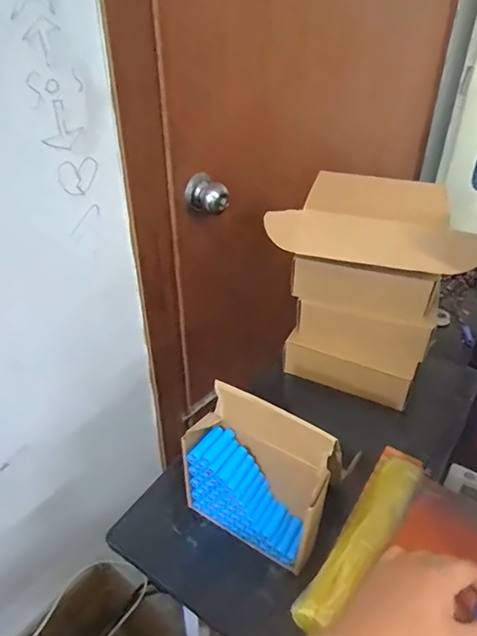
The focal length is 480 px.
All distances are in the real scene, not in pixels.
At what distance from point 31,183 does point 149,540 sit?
481 millimetres

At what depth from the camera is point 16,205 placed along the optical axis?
62.5 centimetres

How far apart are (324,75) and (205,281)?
50.4 cm

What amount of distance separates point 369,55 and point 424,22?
26.7 centimetres

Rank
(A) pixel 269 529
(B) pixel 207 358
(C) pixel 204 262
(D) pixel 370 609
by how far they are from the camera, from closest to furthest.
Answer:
(D) pixel 370 609 → (A) pixel 269 529 → (C) pixel 204 262 → (B) pixel 207 358

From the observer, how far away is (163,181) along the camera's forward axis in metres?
0.76

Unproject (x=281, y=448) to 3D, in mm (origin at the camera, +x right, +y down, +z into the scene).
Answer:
(52, 159, 584)

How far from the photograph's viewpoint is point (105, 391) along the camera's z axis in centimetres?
89.9

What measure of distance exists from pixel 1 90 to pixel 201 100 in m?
0.37

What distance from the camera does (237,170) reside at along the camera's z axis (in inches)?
35.58

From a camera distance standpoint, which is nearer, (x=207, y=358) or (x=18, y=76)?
(x=18, y=76)

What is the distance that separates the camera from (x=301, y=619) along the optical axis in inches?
16.89

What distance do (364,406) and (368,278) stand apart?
26.8cm

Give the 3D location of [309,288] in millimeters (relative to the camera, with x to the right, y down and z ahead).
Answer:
(112, -46, 753)

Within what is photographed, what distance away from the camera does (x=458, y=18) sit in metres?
1.38

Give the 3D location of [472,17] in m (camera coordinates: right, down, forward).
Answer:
(0.676, -0.869, 1.383)

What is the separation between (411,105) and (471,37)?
0.31 m

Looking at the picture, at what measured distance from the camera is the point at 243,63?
2.653ft

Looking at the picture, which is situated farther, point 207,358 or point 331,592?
point 207,358

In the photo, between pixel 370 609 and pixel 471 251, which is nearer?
pixel 370 609

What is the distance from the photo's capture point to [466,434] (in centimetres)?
52.7

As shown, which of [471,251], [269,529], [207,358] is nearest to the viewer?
[269,529]

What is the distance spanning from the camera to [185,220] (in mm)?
881
